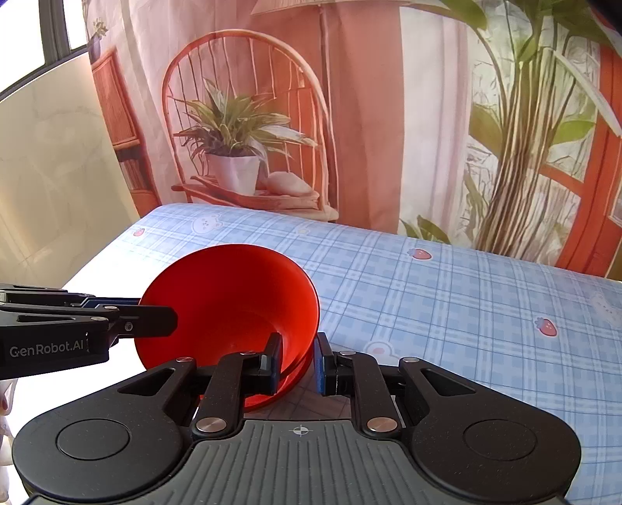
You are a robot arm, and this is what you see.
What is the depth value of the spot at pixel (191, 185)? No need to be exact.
27 inches
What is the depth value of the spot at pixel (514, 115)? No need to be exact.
10 inches
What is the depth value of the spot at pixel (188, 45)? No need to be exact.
16 inches
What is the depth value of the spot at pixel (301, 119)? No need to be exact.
17 inches
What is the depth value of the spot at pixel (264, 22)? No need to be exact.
13 inches
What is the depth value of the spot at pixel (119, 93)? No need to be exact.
23 inches
